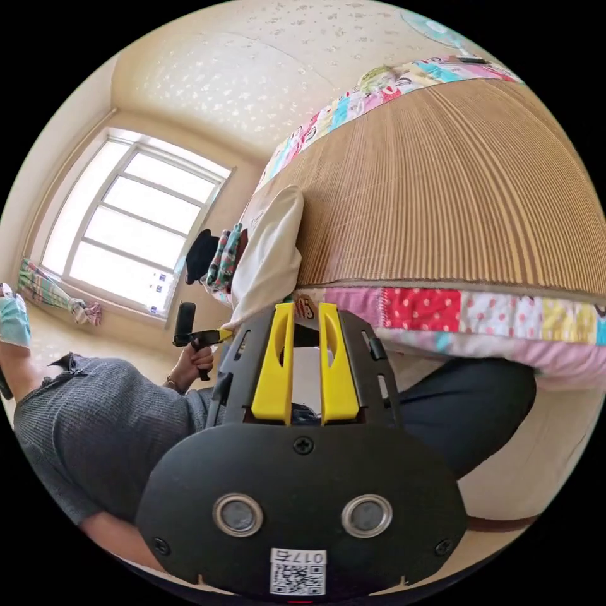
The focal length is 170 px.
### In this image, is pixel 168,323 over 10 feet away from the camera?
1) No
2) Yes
1)

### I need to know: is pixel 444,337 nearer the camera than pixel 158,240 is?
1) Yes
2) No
1)

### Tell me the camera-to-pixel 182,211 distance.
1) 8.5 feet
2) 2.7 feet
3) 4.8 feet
3)

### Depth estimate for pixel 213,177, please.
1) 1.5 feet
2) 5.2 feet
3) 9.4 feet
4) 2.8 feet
2)

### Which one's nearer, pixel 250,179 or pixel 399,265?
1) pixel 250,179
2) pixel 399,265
2)

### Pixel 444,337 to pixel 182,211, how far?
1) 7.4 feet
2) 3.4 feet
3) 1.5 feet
1)

